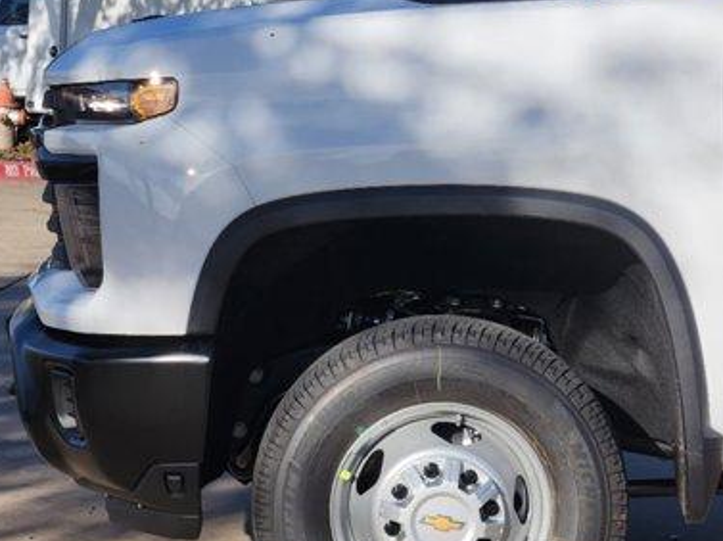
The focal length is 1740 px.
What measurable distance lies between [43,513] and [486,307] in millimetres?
1998

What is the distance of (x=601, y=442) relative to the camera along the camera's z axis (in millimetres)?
4172

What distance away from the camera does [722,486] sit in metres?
4.48

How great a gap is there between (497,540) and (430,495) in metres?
0.20

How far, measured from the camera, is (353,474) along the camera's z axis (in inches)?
166

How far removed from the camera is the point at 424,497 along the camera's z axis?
165 inches

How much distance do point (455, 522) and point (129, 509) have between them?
0.85m

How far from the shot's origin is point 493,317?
469 cm

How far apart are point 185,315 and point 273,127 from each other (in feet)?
1.61

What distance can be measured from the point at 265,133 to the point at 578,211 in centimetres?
76

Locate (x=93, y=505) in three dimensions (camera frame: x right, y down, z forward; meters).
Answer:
(-0.91, 0.80, 6.00)

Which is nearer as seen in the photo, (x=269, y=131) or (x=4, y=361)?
(x=269, y=131)

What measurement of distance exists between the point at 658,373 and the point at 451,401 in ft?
1.74

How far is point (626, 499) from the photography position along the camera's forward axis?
13.9 ft

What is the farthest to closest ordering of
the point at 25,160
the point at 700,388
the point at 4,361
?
1. the point at 25,160
2. the point at 4,361
3. the point at 700,388

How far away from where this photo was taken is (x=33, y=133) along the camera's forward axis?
4741 mm

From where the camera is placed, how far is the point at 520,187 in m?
4.06

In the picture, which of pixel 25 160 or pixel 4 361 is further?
pixel 25 160

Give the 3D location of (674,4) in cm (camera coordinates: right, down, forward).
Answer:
(74, -63, 408)

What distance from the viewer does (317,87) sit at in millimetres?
4124

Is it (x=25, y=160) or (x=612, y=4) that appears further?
(x=25, y=160)

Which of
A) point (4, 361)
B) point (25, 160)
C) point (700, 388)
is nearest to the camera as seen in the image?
point (700, 388)

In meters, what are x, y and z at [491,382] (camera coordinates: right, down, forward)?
(0.31, 0.27, 4.14)
